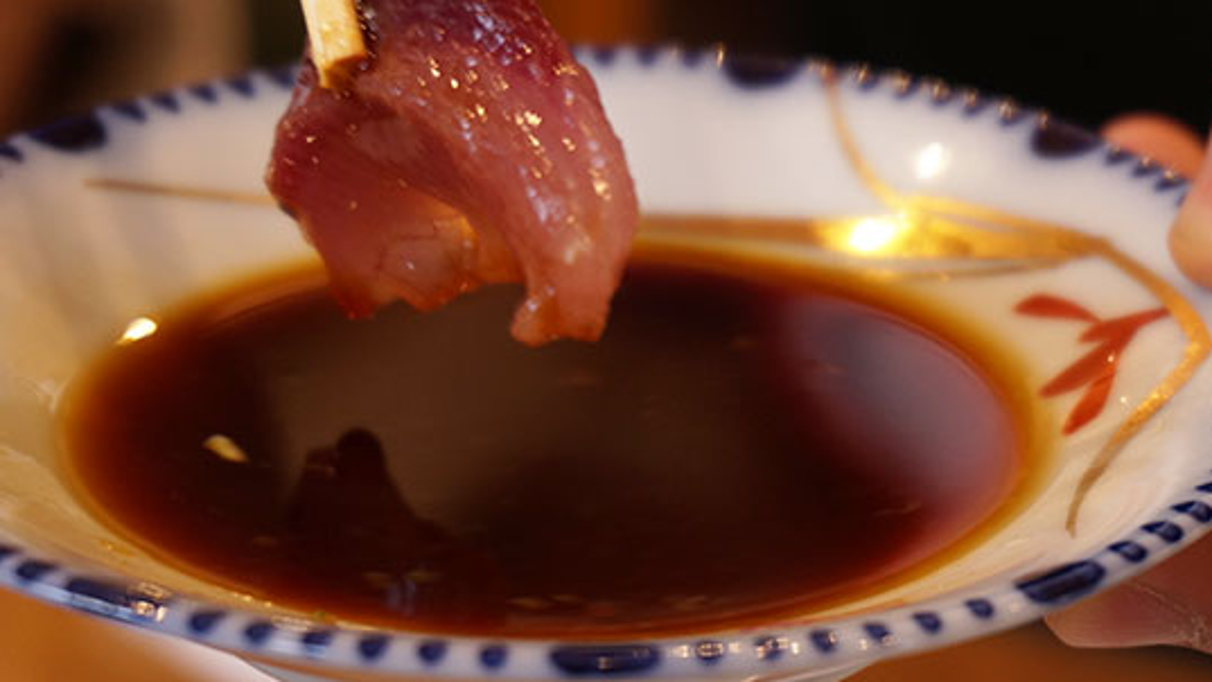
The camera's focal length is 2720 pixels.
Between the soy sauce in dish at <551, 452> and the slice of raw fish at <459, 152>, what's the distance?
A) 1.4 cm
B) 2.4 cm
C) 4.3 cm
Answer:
B
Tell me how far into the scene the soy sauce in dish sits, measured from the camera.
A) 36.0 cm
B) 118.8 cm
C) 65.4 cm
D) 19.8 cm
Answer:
D
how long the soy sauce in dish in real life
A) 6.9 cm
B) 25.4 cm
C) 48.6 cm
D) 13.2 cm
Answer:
A
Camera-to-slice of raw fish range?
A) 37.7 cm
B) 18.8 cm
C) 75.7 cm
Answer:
B
